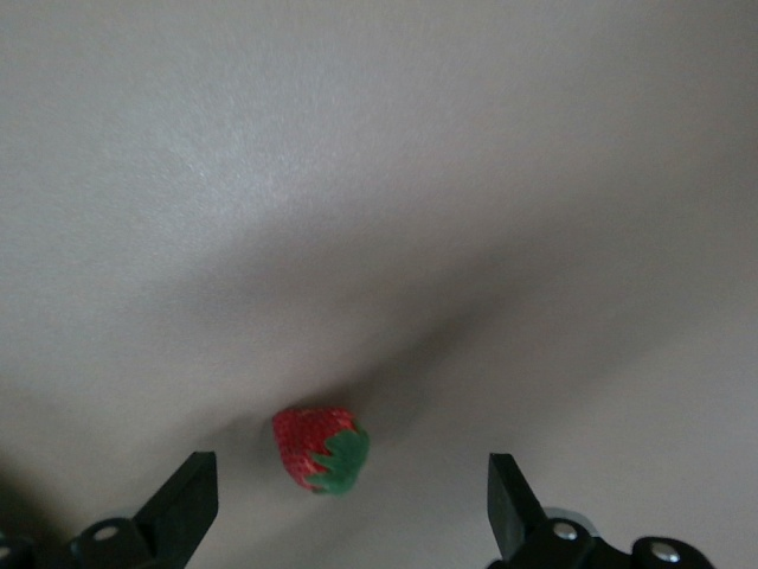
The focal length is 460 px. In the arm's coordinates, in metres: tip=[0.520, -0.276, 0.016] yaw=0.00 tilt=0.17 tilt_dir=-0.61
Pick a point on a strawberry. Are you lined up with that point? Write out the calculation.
Strawberry: pixel (322, 443)
Spot straight below the gripper: (353, 461)
Gap right in the picture ~ -0.011 m
Gap up in the picture ~ 0.007 m
Picture right, in the arm's axes = (cos(yaw), sin(yaw)) = (cos(0.00), sin(0.00)) = (1.000, 0.000)
Picture up, in the arm's axes = (-sin(yaw), cos(yaw)) = (0.000, 1.000)
Move = gap right * picture right + gap up * picture up = -0.011 * (1.000, 0.000) + 0.007 * (0.000, 1.000) = (-0.011, 0.007) m
New position = tip + move = (0.520, -0.276) + (-0.011, 0.007) = (0.509, -0.269) m
Distance to move = sqrt((-0.011)**2 + 0.007**2) = 0.013 m
Lined up (within 0.02 m)? 0.013 < 0.02, so yes
